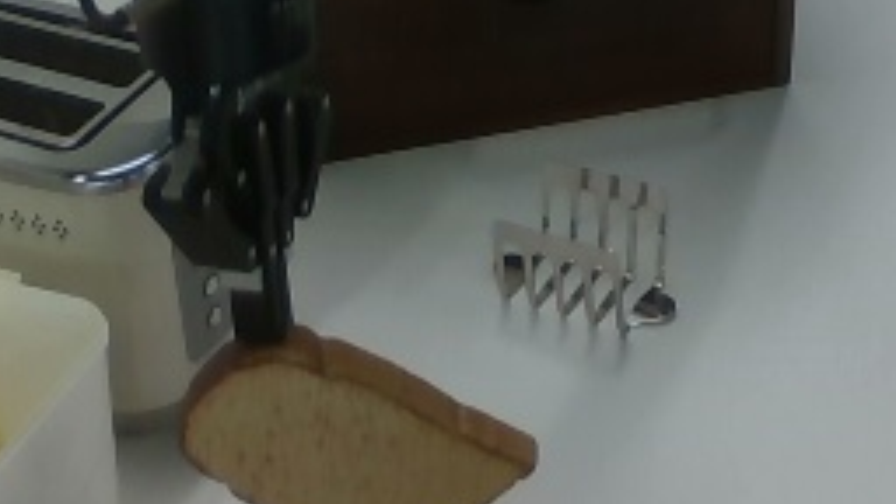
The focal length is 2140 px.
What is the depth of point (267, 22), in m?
0.84
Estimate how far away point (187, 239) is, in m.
0.86
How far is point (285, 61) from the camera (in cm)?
84.6
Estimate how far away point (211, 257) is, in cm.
87.8
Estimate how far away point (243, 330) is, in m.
0.91
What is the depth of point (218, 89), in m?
0.85
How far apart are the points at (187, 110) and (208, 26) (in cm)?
3.8
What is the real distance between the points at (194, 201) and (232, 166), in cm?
3.2
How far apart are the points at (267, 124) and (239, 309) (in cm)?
8.8
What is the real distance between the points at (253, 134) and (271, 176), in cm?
2.5
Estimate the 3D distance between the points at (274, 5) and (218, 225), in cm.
9.1
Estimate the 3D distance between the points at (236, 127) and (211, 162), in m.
0.02
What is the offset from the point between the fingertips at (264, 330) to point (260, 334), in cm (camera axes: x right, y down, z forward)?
-0.1, 0.0, -1.6
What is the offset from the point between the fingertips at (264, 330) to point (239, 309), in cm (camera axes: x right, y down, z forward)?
-1.0, -1.1, -1.7
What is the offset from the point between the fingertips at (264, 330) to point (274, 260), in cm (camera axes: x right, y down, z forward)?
0.5, -3.2, -2.0
